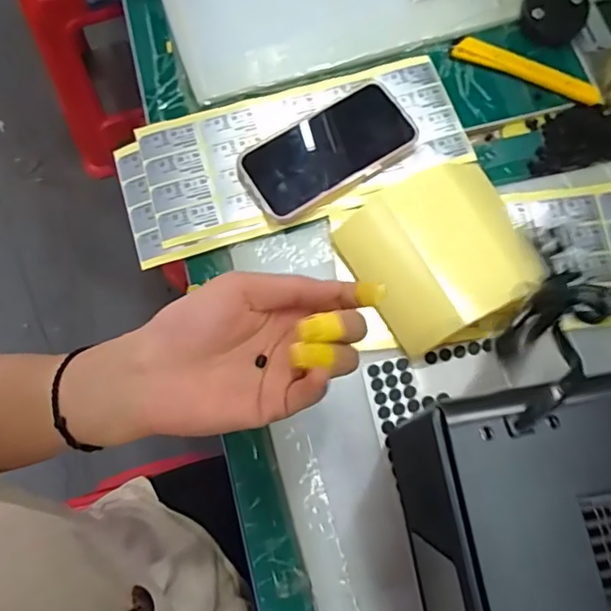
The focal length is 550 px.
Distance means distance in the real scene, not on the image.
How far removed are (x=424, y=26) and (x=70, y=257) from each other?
3.403 feet

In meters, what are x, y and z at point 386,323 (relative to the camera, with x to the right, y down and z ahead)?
(0.064, 0.014, 0.438)

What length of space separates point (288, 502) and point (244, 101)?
0.345 m

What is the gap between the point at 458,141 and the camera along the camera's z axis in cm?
48.5

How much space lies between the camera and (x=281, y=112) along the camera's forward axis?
49.7cm

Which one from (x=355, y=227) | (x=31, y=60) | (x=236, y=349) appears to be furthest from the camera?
(x=31, y=60)

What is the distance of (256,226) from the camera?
467 mm

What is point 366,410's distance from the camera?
423mm

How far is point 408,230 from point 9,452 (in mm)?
315

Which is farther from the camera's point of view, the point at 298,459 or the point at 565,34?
the point at 565,34

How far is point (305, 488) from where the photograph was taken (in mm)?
408

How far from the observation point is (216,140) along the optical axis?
1.610 ft

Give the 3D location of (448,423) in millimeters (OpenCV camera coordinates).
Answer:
(60, 49, 233)

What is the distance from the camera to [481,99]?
0.503 m

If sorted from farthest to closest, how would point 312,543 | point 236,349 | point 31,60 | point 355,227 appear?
point 31,60 → point 355,227 → point 312,543 → point 236,349

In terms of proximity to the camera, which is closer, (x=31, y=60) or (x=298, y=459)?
(x=298, y=459)

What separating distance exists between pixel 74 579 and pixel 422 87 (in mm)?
460

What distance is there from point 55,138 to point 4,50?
0.984 feet

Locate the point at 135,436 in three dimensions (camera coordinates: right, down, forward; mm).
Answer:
(-87, 67, 284)

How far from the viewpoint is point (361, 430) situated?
420mm

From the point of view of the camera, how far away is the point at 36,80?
4.504 ft

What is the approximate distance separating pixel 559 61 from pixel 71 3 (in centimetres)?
81.7

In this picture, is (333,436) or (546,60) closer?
(333,436)
